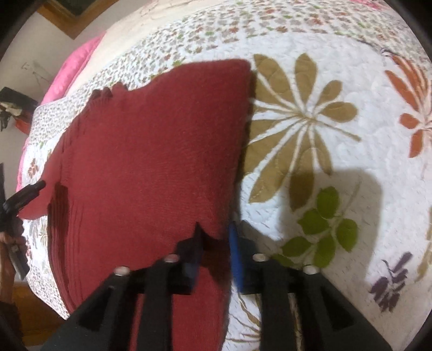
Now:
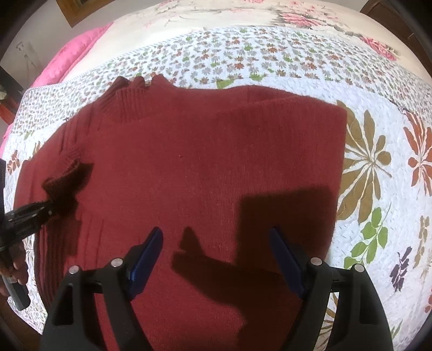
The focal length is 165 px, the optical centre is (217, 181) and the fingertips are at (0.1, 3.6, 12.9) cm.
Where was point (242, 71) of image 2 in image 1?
[168, 61]
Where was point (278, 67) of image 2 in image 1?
[197, 45]
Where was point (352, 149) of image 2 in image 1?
[270, 106]
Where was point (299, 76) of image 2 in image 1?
[216, 45]
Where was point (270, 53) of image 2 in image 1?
[196, 34]
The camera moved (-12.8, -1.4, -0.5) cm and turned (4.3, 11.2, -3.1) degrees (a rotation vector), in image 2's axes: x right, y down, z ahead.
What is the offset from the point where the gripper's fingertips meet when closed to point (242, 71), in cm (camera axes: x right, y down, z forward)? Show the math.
Same point in image 1: (168, 61)
Lens distortion: too large to triangulate
Estimated depth ≈ 18.3 cm
Right of the camera ≈ 3.4 cm
Down from the camera ≈ -14.7 cm
Offset = (right, down, depth) − fingertips = (3.4, -14.7, 18.3) − (0.1, 3.6, 12.9) = (3.3, -18.3, 5.4) cm
Between the fingers? no
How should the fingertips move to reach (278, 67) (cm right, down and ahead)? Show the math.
Same point in image 1: (197, 45)
Lens distortion: too large to triangulate
Estimated depth ≈ 16.9 cm
Right of the camera ≈ 8.1 cm
Down from the camera ≈ -15.0 cm
Offset = (right, down, depth) − fingertips = (8.1, -15.0, 16.9) − (0.1, 3.6, 12.9) = (8.0, -18.6, 4.0) cm
Between the fingers? no
